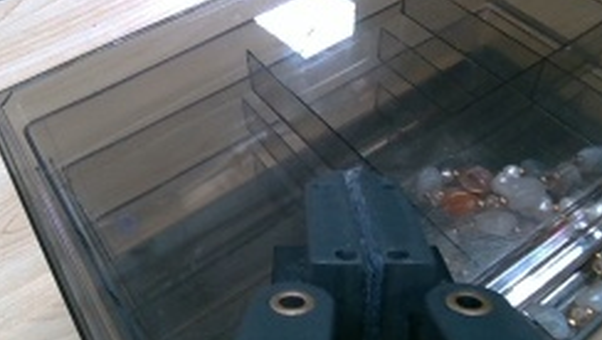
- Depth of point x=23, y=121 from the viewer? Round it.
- 15 centimetres
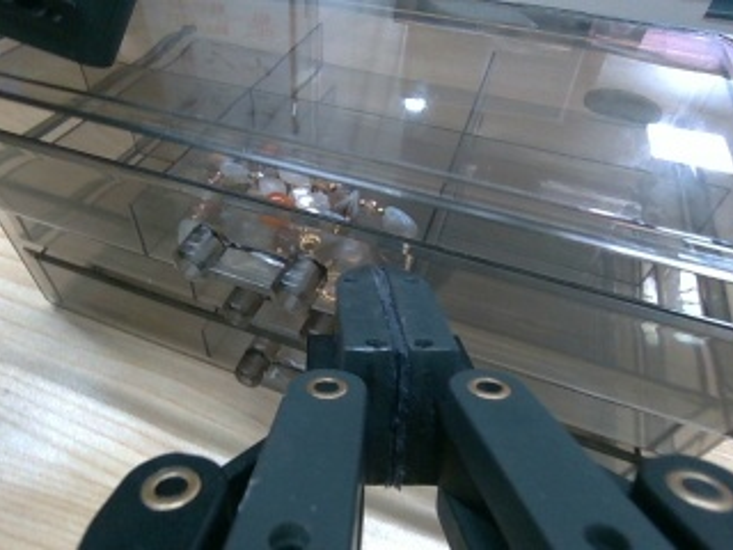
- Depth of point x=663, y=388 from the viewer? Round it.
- 12 centimetres
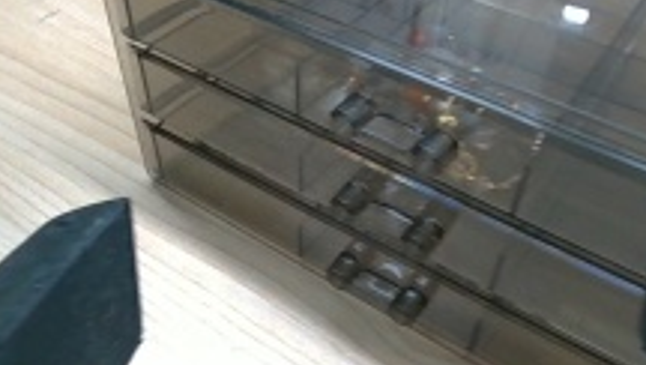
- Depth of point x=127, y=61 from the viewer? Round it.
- 24 centimetres
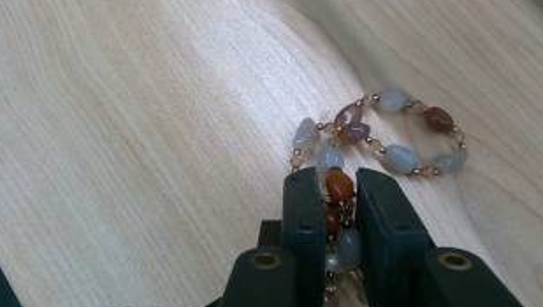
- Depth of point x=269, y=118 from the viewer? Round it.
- 13 centimetres
